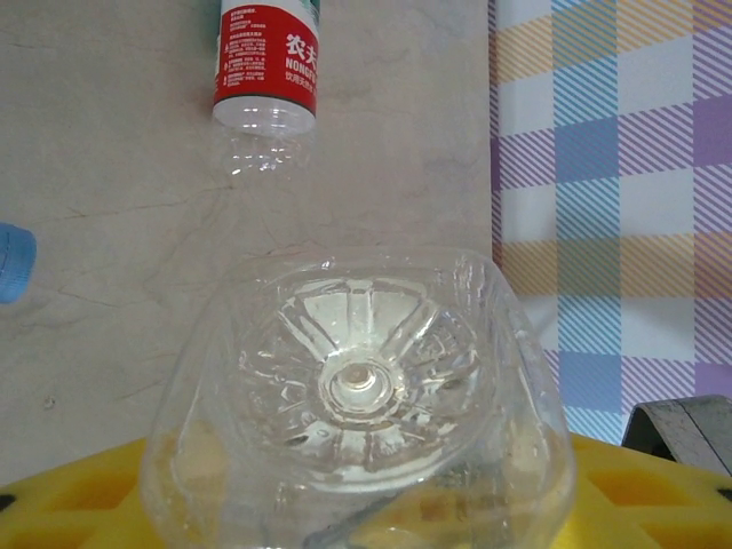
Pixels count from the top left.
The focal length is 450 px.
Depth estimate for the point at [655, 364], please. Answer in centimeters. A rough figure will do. approx. 63cm
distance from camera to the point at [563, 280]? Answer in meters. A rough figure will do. approx. 0.70m
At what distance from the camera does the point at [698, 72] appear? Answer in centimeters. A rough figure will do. approx. 59cm
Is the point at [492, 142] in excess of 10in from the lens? yes
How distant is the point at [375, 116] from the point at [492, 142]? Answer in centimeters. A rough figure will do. approx. 39cm
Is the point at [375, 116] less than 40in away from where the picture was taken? yes
